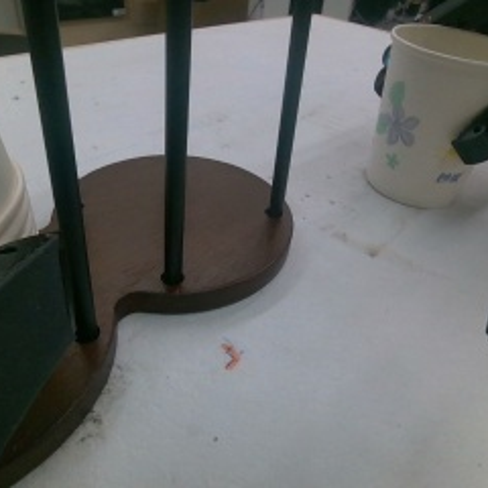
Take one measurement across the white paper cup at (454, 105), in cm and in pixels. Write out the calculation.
Real span: about 9.7 cm
Endpoints: (434, 206), (469, 32)
Apparent span = sqrt((469 - 434)^2 + (206 - 32)^2) = 177 px
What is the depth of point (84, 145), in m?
0.267
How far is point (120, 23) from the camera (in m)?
2.496
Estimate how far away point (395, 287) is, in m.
0.191
